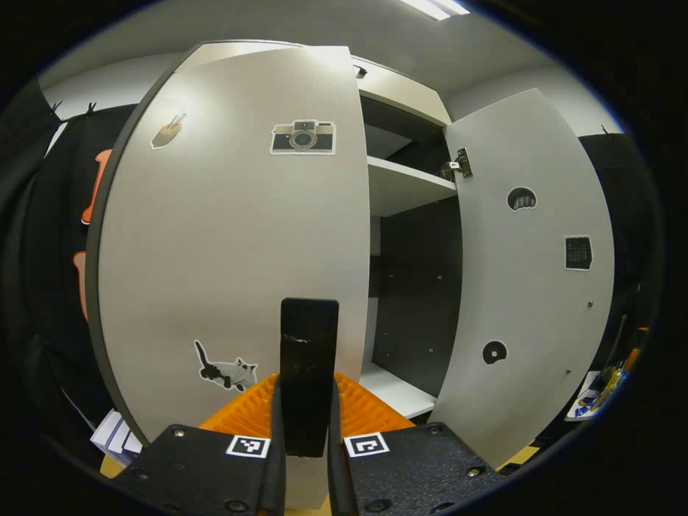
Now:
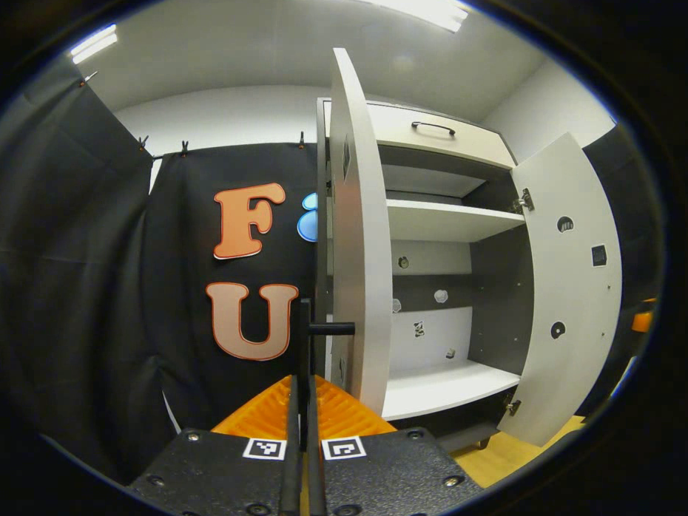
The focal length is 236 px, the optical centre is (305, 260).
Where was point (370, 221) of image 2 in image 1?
moved
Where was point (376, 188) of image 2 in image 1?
moved
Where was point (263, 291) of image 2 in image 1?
hidden
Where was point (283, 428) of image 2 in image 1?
on the gripper
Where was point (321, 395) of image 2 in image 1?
on the gripper
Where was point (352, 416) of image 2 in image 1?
on the gripper
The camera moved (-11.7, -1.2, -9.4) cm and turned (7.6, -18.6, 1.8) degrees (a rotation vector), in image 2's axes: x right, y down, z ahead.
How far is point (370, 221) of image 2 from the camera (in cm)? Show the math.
In image 1: it moved, so can't triangulate
Depth ≈ 14.3 cm
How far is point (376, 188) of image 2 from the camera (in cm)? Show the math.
In image 1: it moved, so can't triangulate
Depth ≈ 14.7 cm
